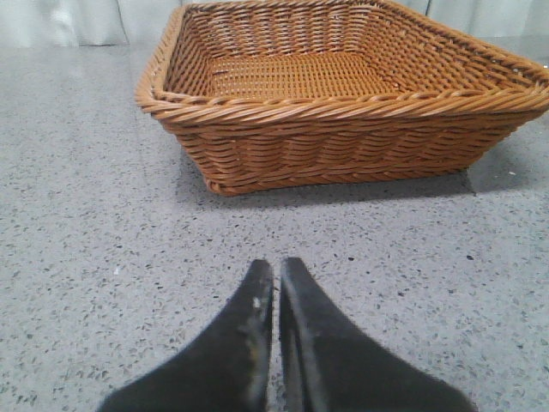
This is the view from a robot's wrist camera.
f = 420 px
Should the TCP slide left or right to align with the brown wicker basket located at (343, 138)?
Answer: From what I can see, right.
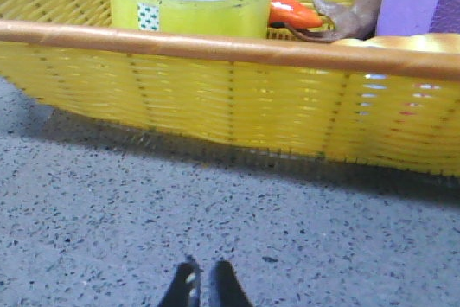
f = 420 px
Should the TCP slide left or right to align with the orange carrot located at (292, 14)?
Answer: From what I can see, right.
